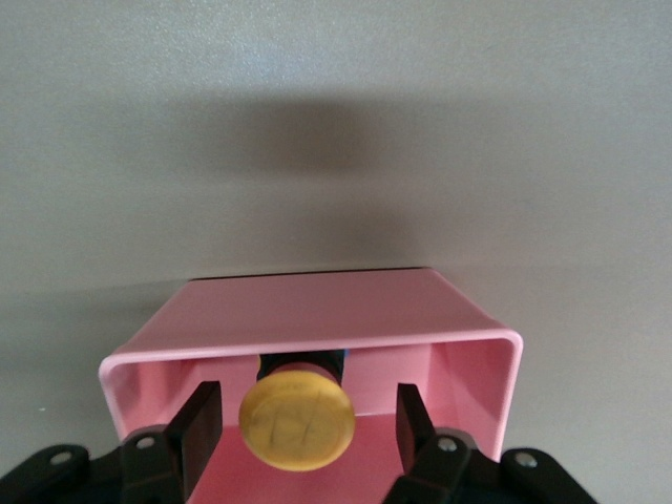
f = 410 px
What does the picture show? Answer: Two black gripper fingers reach toward a pink open box with a round yellow object in front of a black part, against a plain grey surface.
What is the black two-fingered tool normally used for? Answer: It is normally used for gripping and picking up objects.
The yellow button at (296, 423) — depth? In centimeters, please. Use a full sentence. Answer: The camera is separated from the yellow button at (296, 423) by 13.0 cm.
